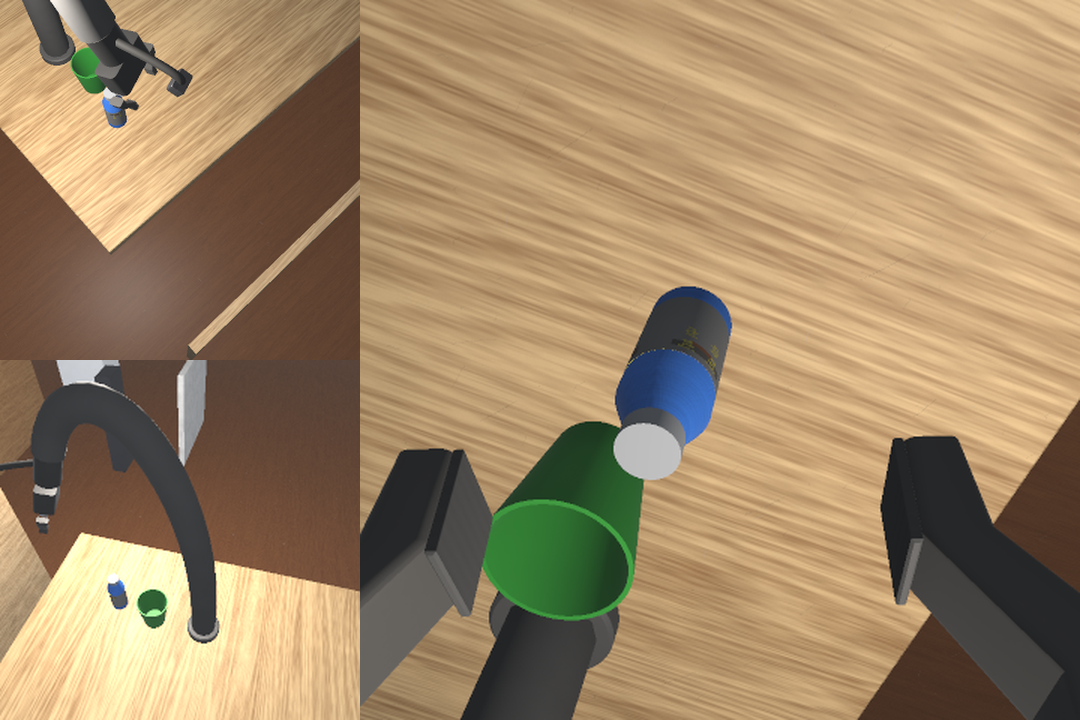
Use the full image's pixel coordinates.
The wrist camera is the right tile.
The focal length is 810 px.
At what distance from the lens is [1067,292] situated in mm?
434

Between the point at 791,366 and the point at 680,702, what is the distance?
30.9 centimetres

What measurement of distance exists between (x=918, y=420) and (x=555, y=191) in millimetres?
247

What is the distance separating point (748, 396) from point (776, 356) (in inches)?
1.28

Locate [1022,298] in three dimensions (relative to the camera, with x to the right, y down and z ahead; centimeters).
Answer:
(16.5, -3.4, 43.8)

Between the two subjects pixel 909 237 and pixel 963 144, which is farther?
pixel 909 237

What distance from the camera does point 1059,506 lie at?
1.284 metres

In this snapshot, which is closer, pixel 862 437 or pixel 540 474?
pixel 540 474

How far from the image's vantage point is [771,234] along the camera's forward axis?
439 mm

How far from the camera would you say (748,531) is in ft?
1.766

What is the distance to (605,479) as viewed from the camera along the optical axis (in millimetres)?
455

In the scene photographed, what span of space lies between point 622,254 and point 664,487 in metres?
0.162

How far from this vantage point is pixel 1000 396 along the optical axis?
1.538 feet

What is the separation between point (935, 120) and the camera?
40.0 centimetres

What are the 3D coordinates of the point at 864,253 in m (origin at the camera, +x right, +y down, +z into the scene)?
(0.078, -0.058, 0.437)

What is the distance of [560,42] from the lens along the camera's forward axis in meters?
0.405

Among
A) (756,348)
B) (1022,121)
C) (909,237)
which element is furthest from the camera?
(756,348)

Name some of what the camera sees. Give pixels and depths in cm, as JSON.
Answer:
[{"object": "cup", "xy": [565, 541], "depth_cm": 50.1}, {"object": "bottle", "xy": [671, 382], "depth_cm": 37.4}]
